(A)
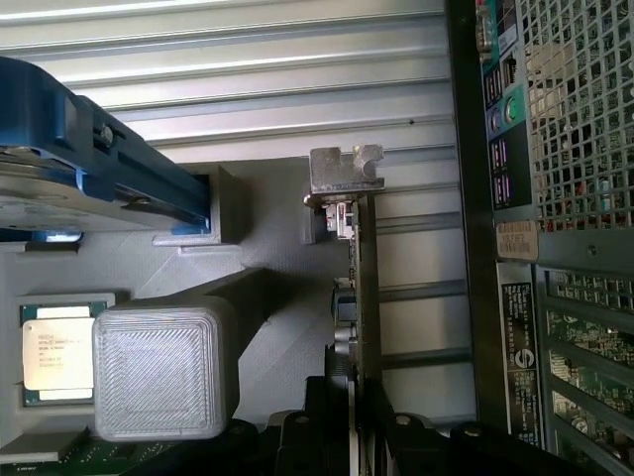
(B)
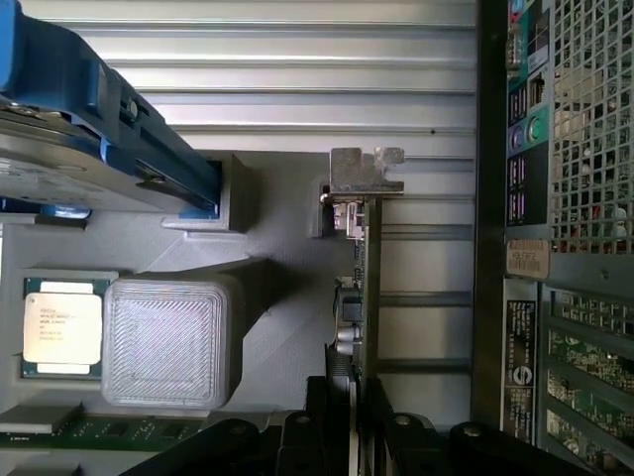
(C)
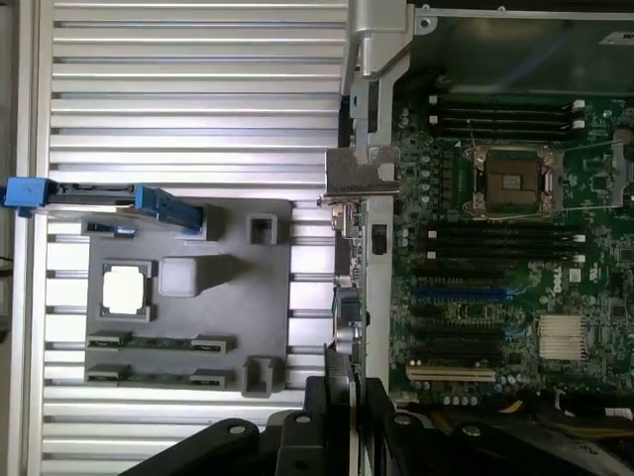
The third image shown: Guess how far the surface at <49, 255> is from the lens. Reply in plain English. Depth: 42.6 centimetres.
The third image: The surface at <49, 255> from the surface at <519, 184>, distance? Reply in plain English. Straight line: 51.0 centimetres.
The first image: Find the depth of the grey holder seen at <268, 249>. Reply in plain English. Somewhere near 22.0 centimetres.
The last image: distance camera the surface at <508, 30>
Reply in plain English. Its depth is about 28.2 centimetres.
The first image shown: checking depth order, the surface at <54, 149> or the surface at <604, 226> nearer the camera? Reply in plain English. The surface at <54, 149>.
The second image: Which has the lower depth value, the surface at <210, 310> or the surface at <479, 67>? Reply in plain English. The surface at <210, 310> is nearer.
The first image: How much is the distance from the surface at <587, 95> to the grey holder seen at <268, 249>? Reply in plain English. About 15.8 centimetres.
